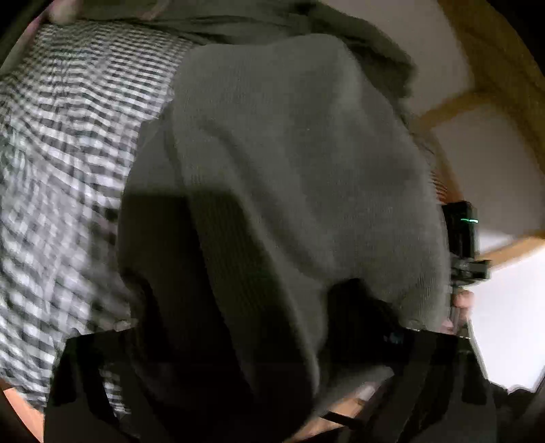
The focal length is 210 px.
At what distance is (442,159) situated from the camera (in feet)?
3.25

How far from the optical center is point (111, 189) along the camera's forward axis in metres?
0.12

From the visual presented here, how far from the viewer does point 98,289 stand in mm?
96

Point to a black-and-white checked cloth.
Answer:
(68, 143)

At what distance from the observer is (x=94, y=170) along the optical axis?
11.0 cm

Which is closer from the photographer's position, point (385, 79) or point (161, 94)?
point (161, 94)

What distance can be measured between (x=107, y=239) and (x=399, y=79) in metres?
0.77

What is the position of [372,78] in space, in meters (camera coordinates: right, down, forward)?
(0.276, -0.396, 0.398)

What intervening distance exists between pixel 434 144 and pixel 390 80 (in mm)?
1030

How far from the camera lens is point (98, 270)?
0.10 metres

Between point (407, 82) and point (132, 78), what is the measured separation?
29.72 inches

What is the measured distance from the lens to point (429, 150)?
3.102 ft

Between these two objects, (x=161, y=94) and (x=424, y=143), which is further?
(x=424, y=143)

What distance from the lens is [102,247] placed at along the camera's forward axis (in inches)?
4.07

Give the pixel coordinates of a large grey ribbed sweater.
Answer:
(290, 163)

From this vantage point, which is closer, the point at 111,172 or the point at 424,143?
the point at 111,172

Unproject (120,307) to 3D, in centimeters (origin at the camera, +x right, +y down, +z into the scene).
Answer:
(-9.6, 5.2, 10.2)

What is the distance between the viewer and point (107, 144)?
0.12 meters

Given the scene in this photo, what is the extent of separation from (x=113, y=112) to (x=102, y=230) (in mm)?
120
